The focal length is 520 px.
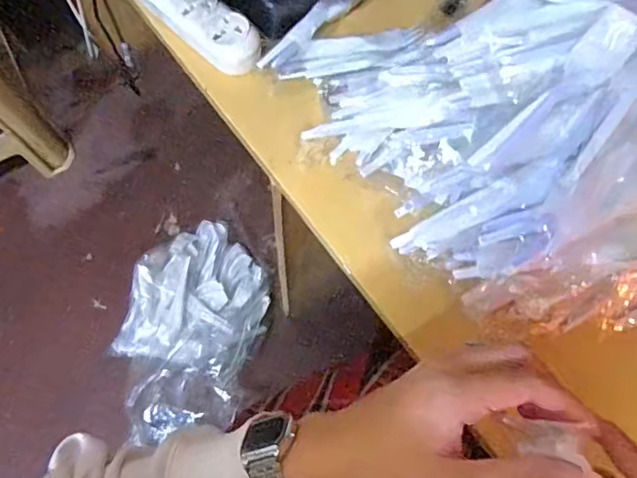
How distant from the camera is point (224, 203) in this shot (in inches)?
43.25

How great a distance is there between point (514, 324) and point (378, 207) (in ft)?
0.491

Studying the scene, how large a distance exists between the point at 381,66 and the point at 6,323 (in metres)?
1.101

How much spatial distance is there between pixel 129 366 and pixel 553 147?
784mm

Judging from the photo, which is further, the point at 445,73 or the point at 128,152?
the point at 128,152

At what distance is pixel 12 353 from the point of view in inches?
46.13

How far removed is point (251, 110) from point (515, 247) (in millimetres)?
334

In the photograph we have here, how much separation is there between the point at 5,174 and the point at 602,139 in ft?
3.569

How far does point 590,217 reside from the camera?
0.399 meters

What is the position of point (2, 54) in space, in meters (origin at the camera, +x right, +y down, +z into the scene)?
(-0.627, -0.364, 0.976)

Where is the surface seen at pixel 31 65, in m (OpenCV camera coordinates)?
(-0.591, -0.357, 1.021)

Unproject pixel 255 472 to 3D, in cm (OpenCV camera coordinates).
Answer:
(-3.6, 13.2, 28.6)

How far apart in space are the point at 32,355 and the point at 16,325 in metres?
0.081

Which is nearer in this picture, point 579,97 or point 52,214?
point 579,97

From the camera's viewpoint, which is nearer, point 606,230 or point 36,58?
point 606,230

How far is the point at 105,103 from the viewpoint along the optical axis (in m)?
1.125

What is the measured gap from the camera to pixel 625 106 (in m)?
0.405

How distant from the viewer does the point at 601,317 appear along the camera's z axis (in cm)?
43.4

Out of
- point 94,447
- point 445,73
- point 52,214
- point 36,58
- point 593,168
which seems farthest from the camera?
point 52,214

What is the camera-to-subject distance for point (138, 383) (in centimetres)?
89.6

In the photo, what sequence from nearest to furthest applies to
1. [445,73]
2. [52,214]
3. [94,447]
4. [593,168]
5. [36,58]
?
[94,447]
[593,168]
[445,73]
[36,58]
[52,214]

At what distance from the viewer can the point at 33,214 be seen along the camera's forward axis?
3.683 ft

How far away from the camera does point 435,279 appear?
17.15 inches
